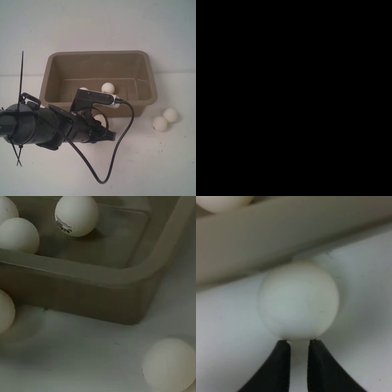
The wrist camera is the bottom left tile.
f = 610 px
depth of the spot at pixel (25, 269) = 43.8 cm
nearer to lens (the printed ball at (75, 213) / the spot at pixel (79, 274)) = the spot at pixel (79, 274)
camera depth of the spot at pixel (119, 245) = 55.4 cm
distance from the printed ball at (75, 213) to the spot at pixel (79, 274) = 13.8 cm
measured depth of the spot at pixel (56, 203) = 61.2 cm
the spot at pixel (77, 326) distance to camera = 50.7 cm
